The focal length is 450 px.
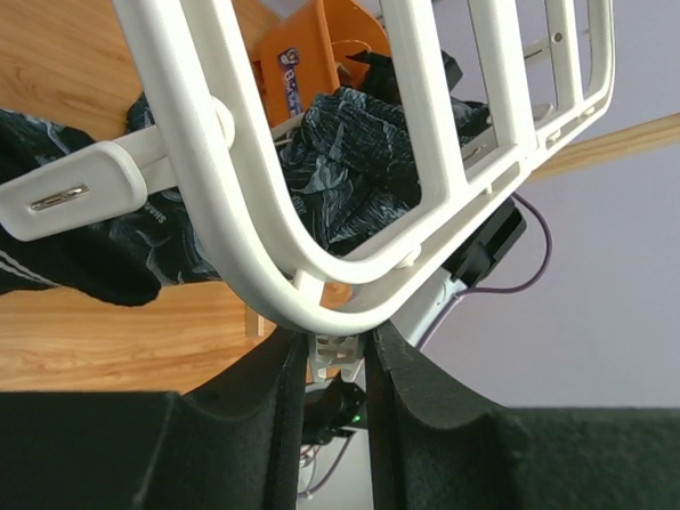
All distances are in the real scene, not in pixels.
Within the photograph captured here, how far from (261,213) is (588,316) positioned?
780 millimetres

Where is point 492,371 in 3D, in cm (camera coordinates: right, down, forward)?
(28.2, 21.5, 81.9)

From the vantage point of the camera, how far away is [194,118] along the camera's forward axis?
0.08m

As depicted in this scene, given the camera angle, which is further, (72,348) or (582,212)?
(582,212)

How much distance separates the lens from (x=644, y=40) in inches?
26.93

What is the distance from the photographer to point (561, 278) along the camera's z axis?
75.9 centimetres

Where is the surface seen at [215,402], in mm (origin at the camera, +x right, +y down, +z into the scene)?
(-20, 24, 72)

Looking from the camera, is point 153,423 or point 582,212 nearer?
point 153,423

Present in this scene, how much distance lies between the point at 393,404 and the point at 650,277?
772 millimetres

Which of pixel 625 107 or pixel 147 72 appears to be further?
pixel 625 107

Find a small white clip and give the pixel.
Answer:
(334,351)

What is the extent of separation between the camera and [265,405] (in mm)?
70

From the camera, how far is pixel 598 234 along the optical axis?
0.73 metres

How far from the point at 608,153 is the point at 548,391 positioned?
1.551 ft

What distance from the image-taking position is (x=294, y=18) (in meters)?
0.70

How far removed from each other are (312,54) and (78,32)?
315 mm

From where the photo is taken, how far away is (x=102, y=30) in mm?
535

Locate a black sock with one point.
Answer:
(64, 266)

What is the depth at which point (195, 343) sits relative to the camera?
1.811 feet
